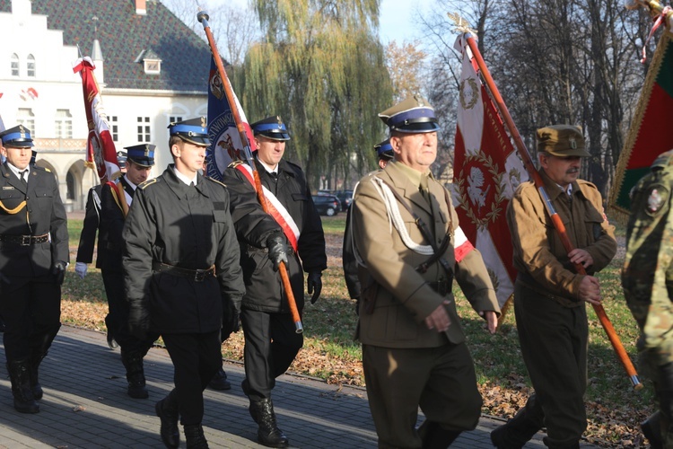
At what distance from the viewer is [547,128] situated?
547 cm

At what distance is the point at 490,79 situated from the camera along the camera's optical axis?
6238mm

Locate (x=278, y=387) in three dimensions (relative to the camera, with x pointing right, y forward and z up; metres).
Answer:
(-0.53, 8.27, -1.48)

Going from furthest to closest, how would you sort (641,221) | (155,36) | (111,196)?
1. (155,36)
2. (111,196)
3. (641,221)

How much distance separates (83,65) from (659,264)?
7320 mm

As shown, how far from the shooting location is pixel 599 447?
6.12 meters

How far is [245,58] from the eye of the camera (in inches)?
1572

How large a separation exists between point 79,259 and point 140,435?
3255 mm

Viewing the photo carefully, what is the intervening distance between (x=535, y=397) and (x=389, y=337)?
1355 mm

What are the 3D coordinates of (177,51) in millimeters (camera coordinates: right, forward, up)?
(-12091, 69062, 13113)

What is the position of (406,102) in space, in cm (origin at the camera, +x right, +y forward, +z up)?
(37, 484, 65)

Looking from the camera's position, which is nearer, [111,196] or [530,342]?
[530,342]

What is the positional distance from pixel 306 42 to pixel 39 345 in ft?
107

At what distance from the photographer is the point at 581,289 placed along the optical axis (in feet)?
16.3

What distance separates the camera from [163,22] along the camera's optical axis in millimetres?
70625

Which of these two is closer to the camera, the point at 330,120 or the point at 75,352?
the point at 75,352

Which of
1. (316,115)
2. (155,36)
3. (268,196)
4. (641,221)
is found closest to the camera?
(641,221)

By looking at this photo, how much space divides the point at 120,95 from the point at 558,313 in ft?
212

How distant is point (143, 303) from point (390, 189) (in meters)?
1.99

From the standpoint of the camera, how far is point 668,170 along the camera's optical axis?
3613 millimetres

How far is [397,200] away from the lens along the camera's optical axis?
4.67m

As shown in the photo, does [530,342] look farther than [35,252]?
No

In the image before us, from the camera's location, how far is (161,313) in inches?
230
